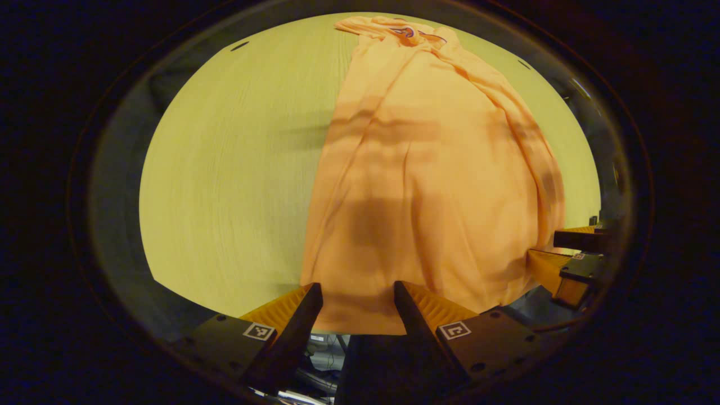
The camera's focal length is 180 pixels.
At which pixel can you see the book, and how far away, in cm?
I can't spot any book.
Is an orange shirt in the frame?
yes
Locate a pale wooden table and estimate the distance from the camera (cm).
[236, 169], 15 cm
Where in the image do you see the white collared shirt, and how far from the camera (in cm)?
I'd need a view that shows the white collared shirt, and this one doesn't.
